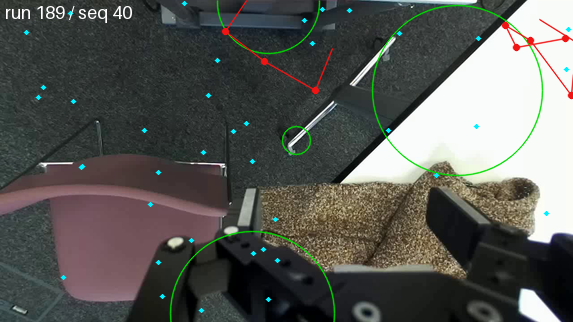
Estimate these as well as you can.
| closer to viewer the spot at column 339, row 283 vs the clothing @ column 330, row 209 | The spot at column 339, row 283. |
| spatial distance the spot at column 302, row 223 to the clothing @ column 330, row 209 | 62 millimetres. |
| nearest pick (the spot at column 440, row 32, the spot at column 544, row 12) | The spot at column 544, row 12. |
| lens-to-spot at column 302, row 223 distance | 594 millimetres. |
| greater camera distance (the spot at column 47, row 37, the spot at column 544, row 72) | The spot at column 47, row 37. |
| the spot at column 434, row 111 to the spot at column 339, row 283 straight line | 573 millimetres. |
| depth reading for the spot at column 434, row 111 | 573 millimetres. |
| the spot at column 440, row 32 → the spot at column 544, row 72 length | 824 millimetres. |
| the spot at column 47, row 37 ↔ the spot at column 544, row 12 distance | 1382 millimetres. |
